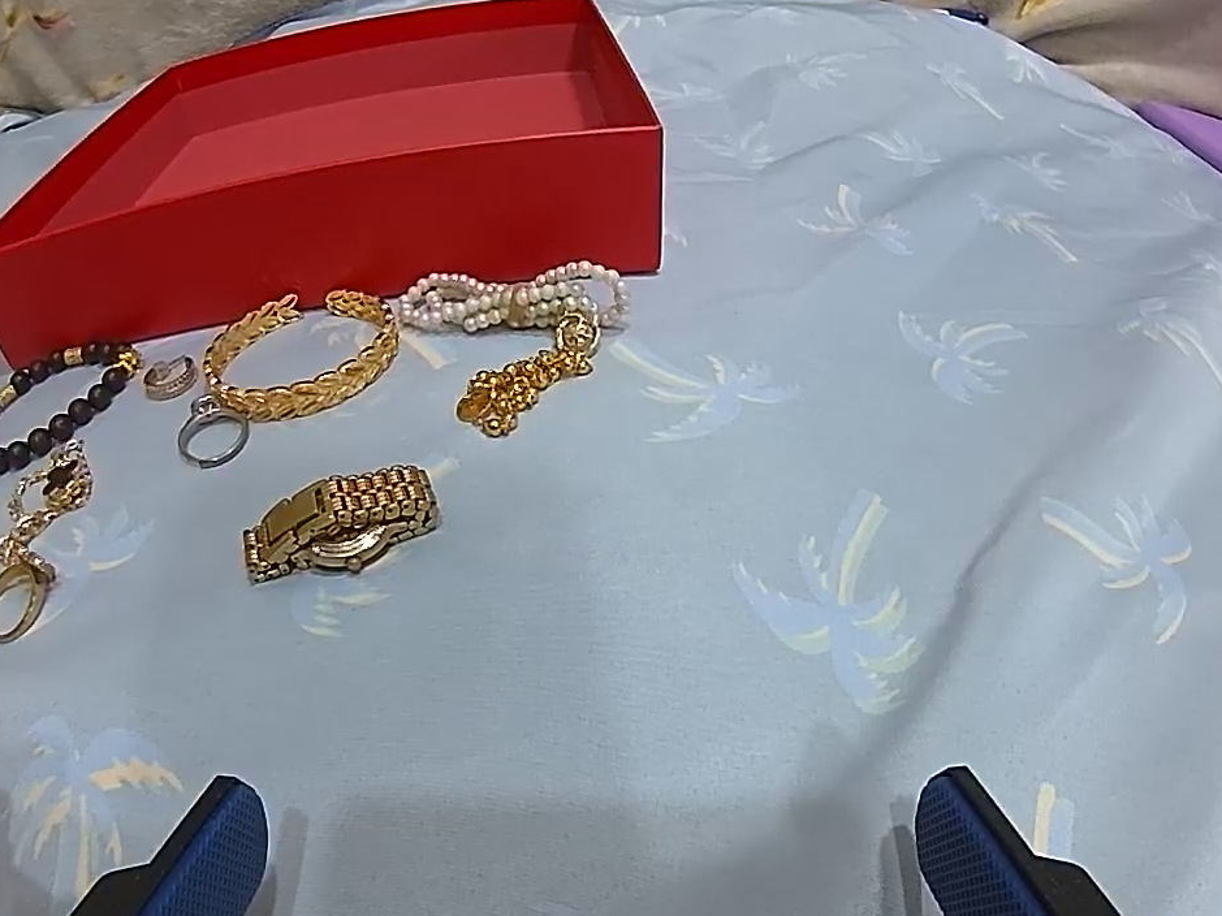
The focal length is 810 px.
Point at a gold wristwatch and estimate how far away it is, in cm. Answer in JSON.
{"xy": [339, 523], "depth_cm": 16.3}
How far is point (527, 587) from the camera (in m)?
0.16
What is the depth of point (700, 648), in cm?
15.2
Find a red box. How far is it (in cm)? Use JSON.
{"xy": [273, 188], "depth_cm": 20.5}
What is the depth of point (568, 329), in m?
0.22
